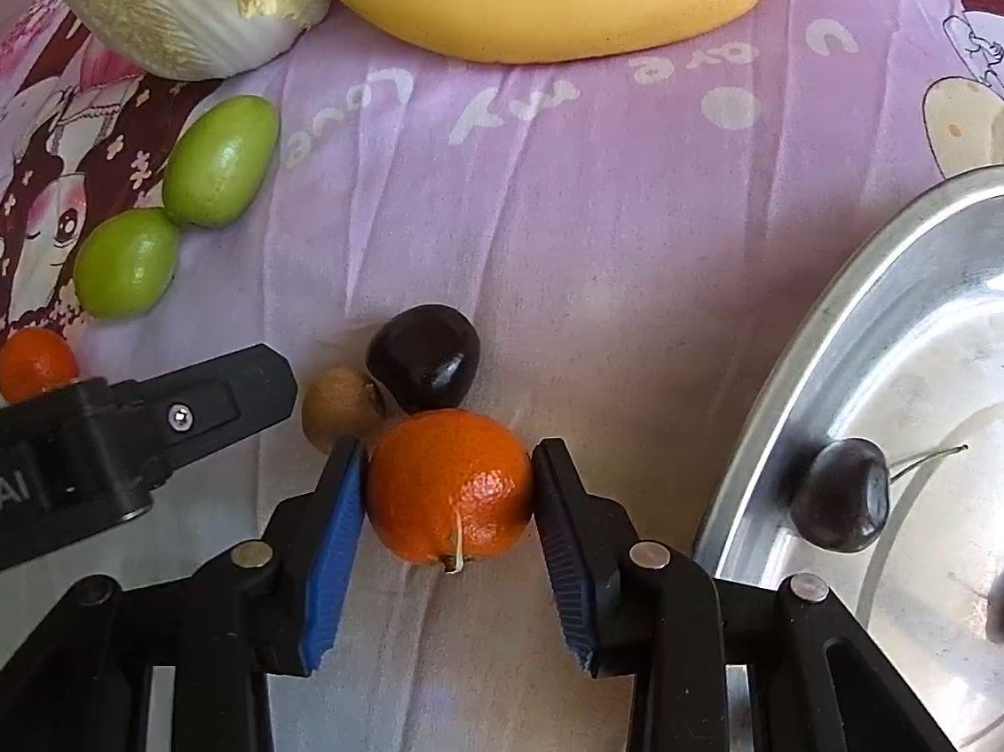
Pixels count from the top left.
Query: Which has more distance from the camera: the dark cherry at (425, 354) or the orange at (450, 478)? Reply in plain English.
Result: My answer is the dark cherry.
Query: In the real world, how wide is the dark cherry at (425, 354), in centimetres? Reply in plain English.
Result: Looks like 2.8 cm.
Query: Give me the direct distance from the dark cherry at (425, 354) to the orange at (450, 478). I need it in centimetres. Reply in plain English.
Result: Roughly 4.1 cm in a straight line.
